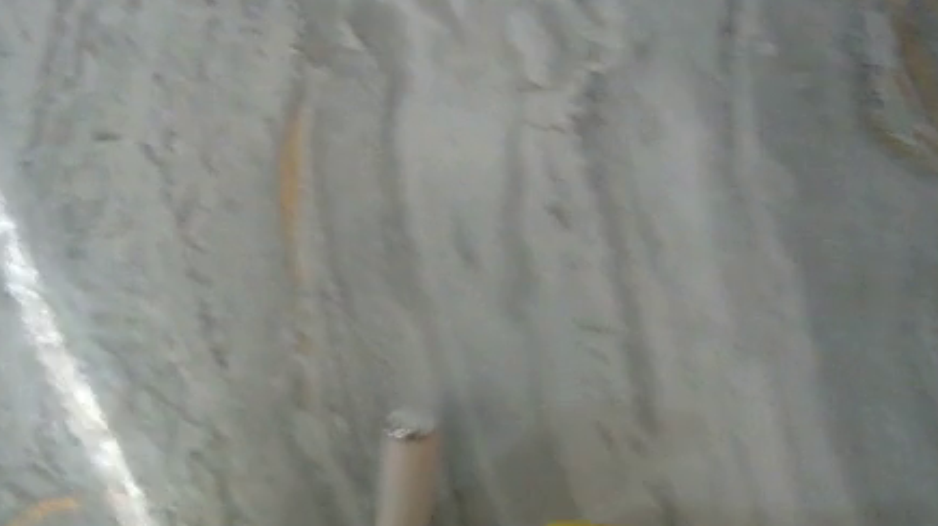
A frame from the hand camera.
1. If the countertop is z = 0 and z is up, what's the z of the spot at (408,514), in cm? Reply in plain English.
It's 0.0 centimeters up.
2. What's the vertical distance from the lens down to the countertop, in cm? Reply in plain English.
It's 10.6 centimeters up.
